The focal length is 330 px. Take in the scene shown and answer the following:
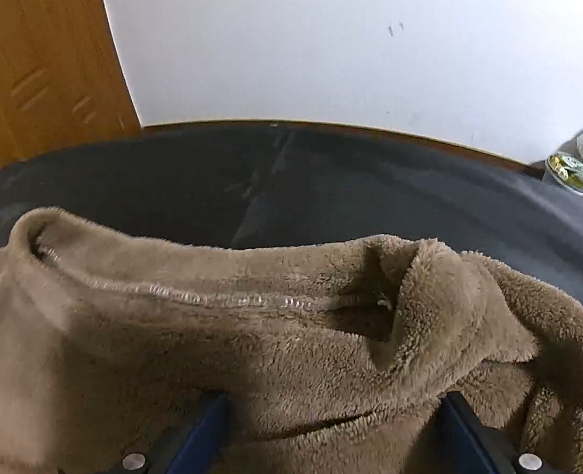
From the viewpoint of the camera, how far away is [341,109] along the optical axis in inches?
51.39

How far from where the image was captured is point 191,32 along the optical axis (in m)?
1.163

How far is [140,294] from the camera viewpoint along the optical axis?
0.127 m

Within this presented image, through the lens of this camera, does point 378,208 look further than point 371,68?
No

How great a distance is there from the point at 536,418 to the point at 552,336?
30 mm

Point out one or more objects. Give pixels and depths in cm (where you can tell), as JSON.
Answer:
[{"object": "sweater", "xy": [274, 336], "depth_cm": 10.4}, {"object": "wooden door", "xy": [34, 53]}, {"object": "black sheet", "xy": [487, 197], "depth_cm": 18.6}]

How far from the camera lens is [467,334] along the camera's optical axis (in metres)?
0.089

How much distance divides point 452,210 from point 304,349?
0.134m

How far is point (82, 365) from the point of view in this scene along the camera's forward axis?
0.118 m

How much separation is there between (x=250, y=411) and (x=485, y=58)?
4.379ft

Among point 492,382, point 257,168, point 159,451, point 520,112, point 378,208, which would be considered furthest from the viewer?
point 520,112

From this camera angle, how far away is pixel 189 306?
12.2 centimetres

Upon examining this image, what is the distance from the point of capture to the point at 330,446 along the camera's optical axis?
8.4 cm

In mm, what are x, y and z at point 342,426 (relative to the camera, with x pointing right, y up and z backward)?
(15, -57, -87)

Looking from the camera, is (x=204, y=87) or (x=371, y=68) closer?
(x=371, y=68)

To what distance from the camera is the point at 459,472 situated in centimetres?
6.7

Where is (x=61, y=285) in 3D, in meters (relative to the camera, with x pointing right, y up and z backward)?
(-0.121, -0.018, -0.139)

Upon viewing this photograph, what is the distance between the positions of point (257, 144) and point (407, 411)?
208 mm
